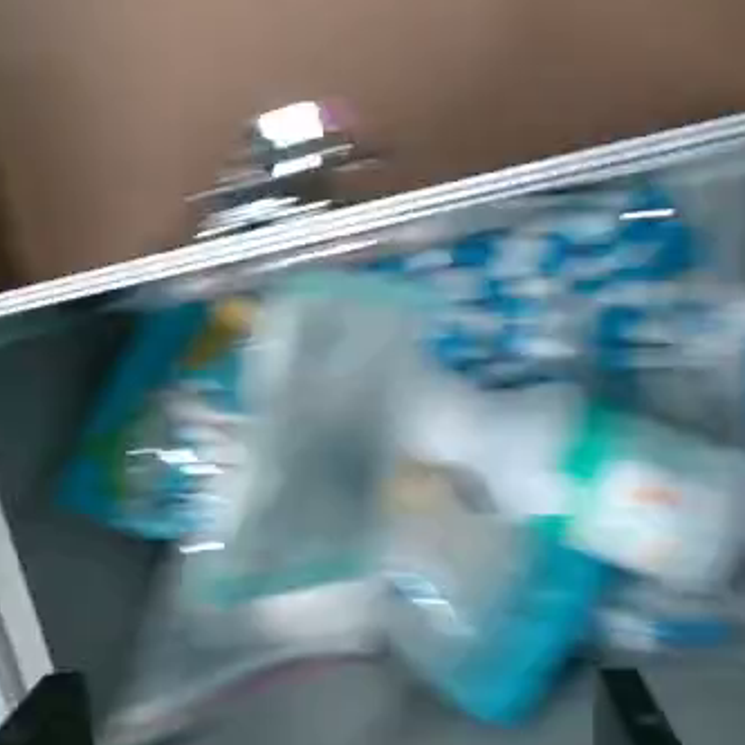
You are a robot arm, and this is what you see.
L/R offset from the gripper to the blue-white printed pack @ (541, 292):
Right by 2.1 inches
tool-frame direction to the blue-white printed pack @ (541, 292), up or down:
Up
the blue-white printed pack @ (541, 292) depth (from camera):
10.5 inches
